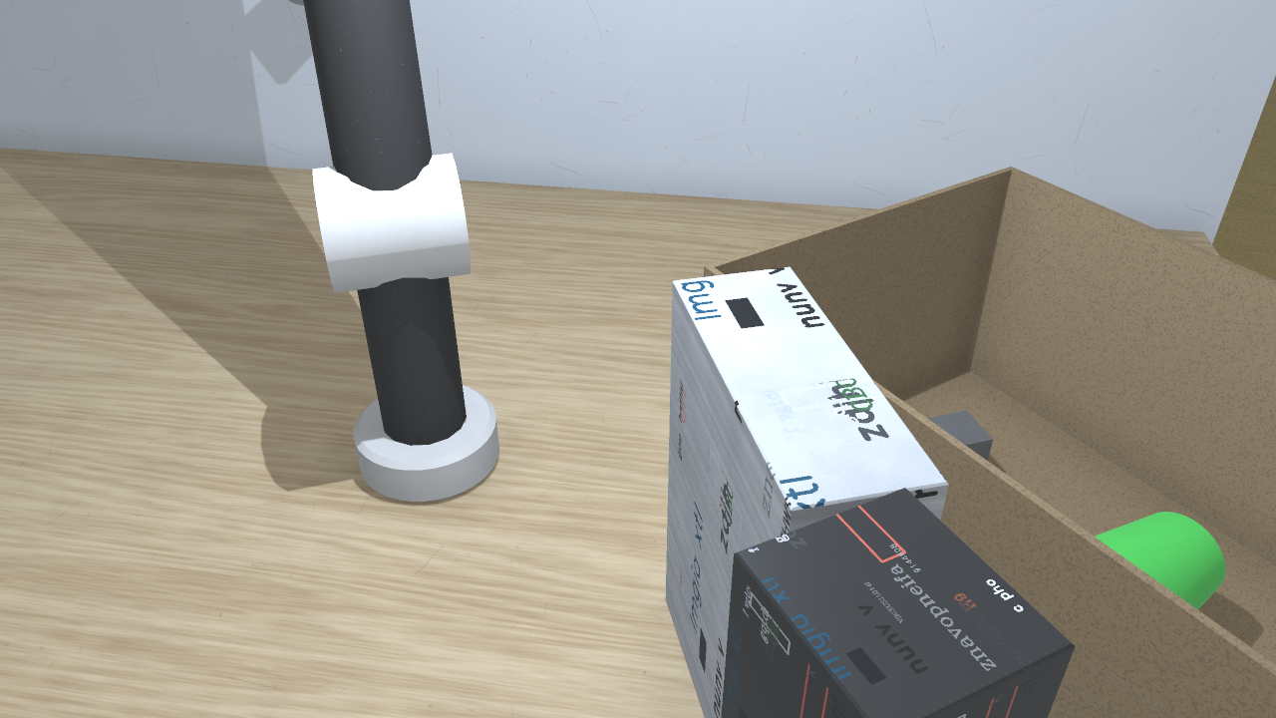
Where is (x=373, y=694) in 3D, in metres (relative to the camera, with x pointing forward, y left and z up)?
(0.525, 0.142, -0.180)

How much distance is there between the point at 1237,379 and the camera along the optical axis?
58.0 centimetres

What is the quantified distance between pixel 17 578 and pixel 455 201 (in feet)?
1.159

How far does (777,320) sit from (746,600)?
0.517 feet

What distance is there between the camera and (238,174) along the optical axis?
3.529ft

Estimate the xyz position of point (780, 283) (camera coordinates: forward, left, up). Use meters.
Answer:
(0.451, -0.065, 0.035)

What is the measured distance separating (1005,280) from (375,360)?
0.443 m

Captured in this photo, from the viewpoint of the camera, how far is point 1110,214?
61.8 centimetres

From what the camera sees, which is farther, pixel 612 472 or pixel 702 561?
pixel 612 472

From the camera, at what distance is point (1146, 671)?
378 mm

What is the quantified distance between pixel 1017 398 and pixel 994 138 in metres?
0.327

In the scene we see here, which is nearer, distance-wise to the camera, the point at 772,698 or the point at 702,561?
the point at 772,698

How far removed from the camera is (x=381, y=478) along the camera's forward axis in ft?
2.093

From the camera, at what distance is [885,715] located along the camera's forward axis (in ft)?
0.821

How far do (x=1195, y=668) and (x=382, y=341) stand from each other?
0.449 metres

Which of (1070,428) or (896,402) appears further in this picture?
(1070,428)

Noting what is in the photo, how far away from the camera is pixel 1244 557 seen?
601 mm

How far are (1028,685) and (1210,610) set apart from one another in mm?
378

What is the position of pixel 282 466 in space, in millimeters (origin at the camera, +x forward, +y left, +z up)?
(677, 246, -74)

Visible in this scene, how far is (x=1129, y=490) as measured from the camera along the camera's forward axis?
2.138 feet

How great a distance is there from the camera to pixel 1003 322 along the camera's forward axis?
71.9cm

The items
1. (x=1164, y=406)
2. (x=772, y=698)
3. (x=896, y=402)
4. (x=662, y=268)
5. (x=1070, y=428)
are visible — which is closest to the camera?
(x=772, y=698)

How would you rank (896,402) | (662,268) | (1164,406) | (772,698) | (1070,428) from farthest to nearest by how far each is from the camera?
1. (662,268)
2. (1070,428)
3. (1164,406)
4. (896,402)
5. (772,698)
